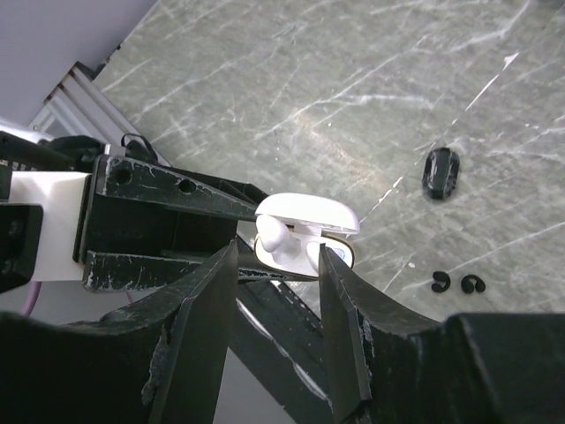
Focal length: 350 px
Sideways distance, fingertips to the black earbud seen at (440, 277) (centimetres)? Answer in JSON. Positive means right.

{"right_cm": 19}

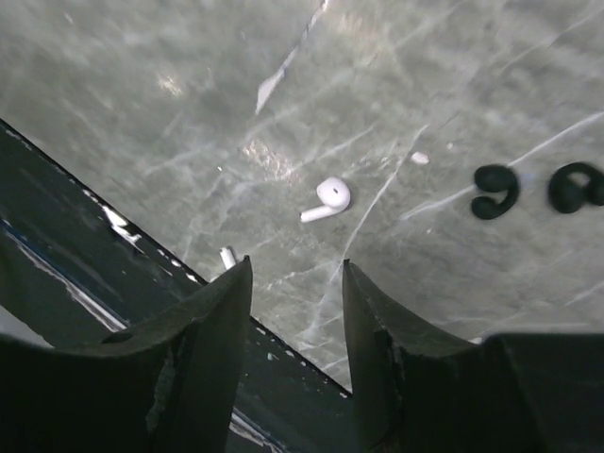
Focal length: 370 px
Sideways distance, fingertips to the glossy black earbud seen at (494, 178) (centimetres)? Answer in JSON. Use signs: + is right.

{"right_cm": 9}

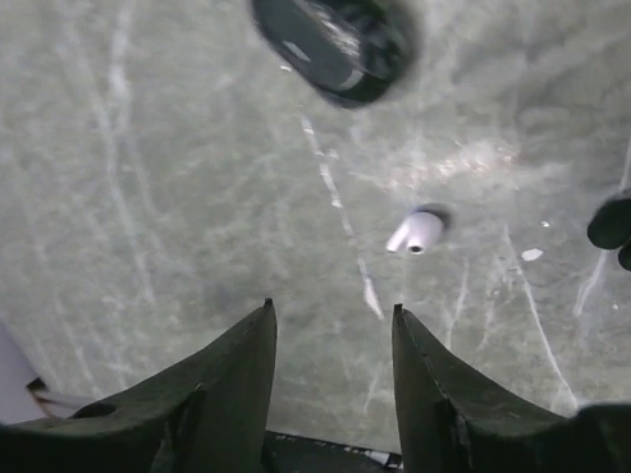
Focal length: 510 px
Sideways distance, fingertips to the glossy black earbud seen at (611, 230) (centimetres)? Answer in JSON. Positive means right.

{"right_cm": 10}

